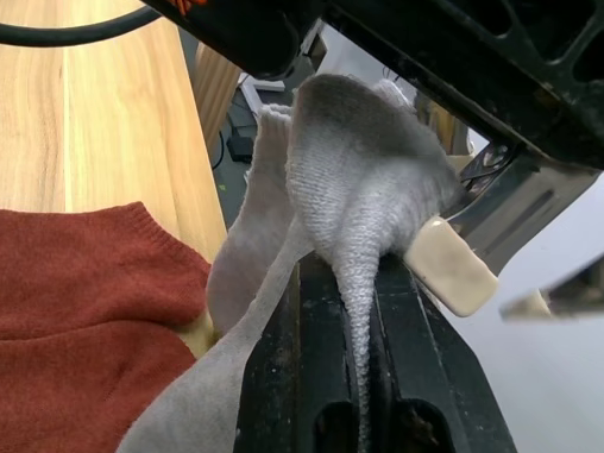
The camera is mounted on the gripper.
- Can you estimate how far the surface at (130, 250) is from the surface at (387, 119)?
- 23.7 centimeters or so.
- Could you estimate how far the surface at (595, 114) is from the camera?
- The depth is 7.2 centimeters.
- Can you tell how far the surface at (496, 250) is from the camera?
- About 9.4 centimeters.
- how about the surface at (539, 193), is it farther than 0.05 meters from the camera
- Yep.
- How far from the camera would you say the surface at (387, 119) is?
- Roughly 9.1 centimeters.
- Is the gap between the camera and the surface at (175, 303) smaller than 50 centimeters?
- Yep.
